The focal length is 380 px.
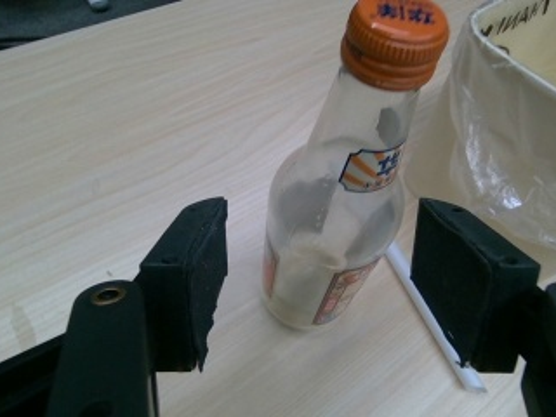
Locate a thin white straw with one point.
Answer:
(430,313)

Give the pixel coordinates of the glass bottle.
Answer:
[330, 209]

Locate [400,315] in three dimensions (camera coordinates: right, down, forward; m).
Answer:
(0.088, 0.076, 0.266)

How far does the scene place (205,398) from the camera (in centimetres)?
23.2

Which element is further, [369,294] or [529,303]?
[369,294]

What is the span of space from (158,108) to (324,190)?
27.0cm

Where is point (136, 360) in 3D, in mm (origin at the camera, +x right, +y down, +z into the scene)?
(-20, 22, 55)

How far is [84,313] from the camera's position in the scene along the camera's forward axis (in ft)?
0.211

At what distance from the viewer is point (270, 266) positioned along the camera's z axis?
20.3 centimetres

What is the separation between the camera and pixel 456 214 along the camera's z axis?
9.0 cm

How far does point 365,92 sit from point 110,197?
256 millimetres

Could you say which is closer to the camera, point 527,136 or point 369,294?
point 527,136

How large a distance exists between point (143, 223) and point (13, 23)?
1602 millimetres

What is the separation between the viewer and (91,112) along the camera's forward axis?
35.5 centimetres

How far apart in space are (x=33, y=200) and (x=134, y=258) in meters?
0.100

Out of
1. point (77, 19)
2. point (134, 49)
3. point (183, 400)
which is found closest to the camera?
point (183, 400)

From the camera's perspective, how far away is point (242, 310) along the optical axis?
262 millimetres

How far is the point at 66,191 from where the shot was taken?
1.004 feet

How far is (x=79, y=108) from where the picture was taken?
0.357m
